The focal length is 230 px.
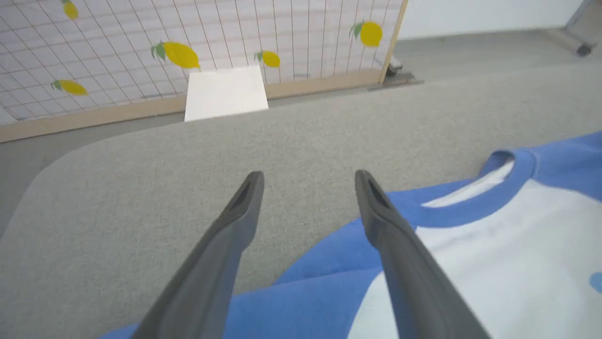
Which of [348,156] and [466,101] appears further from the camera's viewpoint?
[466,101]

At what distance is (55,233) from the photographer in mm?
208

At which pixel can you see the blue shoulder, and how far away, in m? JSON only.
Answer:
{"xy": [329, 254], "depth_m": 0.180}

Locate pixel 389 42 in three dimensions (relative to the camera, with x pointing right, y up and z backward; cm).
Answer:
(30.6, 40.6, -78.5)

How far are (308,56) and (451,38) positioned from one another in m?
0.881

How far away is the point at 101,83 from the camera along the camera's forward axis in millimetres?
674

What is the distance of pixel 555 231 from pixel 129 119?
1.040 metres

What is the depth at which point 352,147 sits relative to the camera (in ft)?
0.850

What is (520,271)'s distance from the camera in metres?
0.174

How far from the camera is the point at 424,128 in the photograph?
0.905 ft

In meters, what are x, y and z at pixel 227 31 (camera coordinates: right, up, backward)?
(-0.202, 0.366, -0.647)

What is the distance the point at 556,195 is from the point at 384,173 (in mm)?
156

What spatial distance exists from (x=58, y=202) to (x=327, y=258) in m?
0.277

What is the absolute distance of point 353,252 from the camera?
17.8 centimetres

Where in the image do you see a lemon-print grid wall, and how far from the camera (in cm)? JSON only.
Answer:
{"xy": [188, 38], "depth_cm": 63.6}

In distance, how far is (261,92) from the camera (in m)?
0.665

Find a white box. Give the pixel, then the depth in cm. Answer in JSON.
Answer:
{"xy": [226, 91], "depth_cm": 67.0}

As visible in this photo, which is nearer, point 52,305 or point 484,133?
point 52,305

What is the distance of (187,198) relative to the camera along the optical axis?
0.223 m

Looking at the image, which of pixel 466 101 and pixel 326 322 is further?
pixel 466 101
